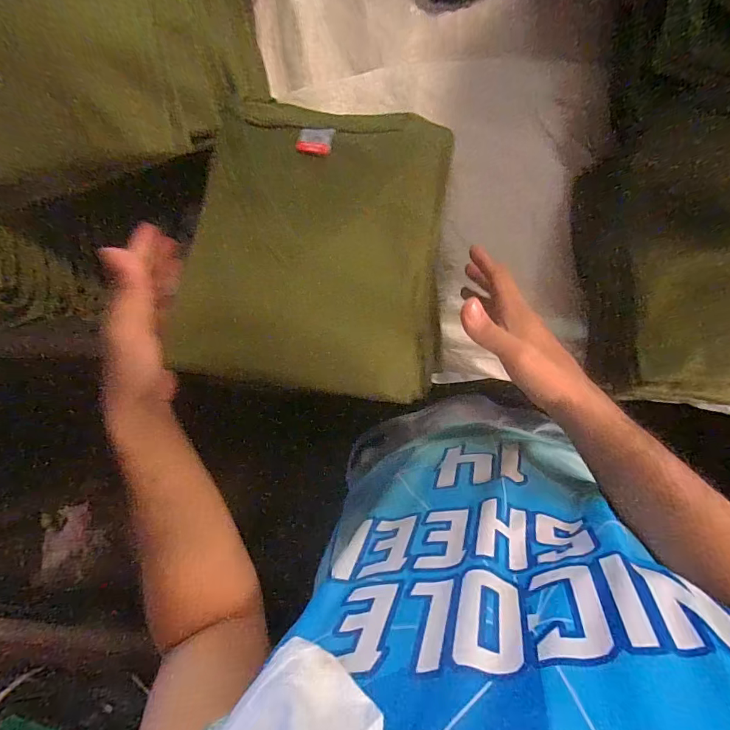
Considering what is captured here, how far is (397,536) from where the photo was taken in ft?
1.115

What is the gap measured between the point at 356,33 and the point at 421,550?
63.3 centimetres

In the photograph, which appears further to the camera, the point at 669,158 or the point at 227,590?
the point at 669,158

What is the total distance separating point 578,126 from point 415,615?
561 millimetres

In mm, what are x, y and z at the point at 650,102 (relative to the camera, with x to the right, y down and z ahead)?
(308, -283, 456)

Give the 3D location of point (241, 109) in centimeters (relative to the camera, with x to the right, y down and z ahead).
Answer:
(-12.1, -25.1, 41.7)

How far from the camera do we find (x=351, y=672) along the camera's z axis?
8.83 inches

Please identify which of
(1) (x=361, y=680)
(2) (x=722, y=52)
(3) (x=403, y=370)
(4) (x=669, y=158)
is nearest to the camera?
(1) (x=361, y=680)

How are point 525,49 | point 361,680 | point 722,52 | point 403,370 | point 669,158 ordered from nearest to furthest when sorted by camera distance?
1. point 361,680
2. point 403,370
3. point 722,52
4. point 669,158
5. point 525,49

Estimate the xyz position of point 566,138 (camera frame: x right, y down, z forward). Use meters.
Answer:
(0.249, -0.281, 0.524)

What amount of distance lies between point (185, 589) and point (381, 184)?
0.396 m

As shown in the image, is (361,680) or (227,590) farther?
(227,590)

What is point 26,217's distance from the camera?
1.493 feet

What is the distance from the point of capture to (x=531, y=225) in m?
0.547

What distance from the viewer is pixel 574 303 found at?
525 millimetres

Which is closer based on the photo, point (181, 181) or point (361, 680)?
point (361, 680)

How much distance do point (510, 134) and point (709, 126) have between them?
0.671 feet

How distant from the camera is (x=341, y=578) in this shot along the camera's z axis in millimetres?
308

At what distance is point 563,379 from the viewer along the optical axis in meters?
0.346

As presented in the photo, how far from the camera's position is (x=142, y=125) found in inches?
14.69

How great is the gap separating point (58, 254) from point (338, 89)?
0.403 meters

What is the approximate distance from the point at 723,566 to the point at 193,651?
0.414 metres

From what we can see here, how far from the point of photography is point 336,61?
1.859 feet
